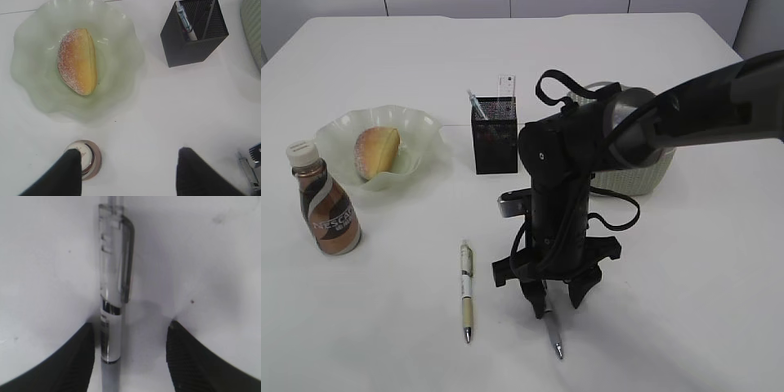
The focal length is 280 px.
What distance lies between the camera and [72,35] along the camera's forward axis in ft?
1.521

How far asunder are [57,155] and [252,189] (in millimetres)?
336

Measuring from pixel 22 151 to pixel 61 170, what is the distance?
1.329 ft

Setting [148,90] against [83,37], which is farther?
[148,90]

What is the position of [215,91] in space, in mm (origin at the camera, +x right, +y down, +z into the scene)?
(159, -12, 527)

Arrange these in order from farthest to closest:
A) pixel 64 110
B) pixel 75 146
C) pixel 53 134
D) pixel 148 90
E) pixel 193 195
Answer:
pixel 148 90 → pixel 53 134 → pixel 64 110 → pixel 75 146 → pixel 193 195

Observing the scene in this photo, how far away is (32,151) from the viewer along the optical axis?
0.466 metres

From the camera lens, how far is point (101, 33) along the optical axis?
1.701 ft

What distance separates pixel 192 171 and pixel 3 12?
0.539 m

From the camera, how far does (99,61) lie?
0.516 meters

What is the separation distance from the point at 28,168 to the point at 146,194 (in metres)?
0.200

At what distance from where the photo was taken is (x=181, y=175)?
4.31 inches

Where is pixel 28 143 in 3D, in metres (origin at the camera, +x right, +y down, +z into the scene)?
(-0.173, 0.076, 0.469)

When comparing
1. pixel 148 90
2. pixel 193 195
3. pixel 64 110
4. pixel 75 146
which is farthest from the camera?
pixel 148 90

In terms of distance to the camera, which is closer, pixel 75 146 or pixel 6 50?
pixel 75 146

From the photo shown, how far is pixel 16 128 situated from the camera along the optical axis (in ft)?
1.554

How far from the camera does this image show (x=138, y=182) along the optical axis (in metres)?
0.470

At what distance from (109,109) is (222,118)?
20.6cm

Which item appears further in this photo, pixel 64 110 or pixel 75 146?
pixel 64 110

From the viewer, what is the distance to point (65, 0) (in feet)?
1.589

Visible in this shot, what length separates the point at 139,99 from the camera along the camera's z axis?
50.9cm

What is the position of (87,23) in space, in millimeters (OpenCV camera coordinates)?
(-79, -138, 511)

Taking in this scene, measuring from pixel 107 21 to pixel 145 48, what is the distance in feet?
0.291
